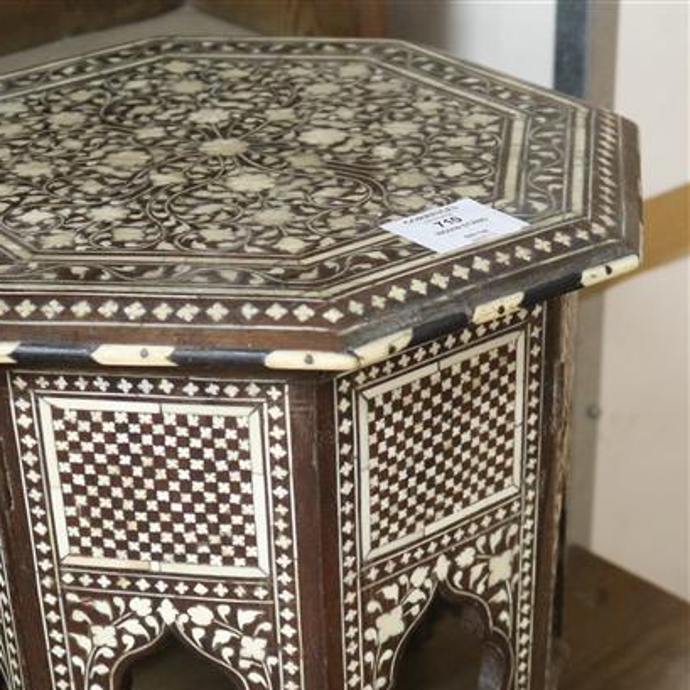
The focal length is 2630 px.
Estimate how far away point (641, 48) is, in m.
1.507
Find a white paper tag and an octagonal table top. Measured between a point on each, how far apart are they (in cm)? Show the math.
White paper tag: at (454, 225), depth ≈ 114.5 cm
Octagonal table top: at (221, 206), depth ≈ 117.6 cm
Gap across the image ≈ 10.2 cm
Depth gap = 117.6 - 114.5 = 3.1 cm
Total distance = √(gap across the image² + depth gap²) = √(10.2² + 3.1²) = 10.7 cm
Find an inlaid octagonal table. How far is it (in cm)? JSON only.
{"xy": [228, 444], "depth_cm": 112.1}
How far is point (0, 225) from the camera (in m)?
1.173
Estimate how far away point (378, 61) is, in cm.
134.0
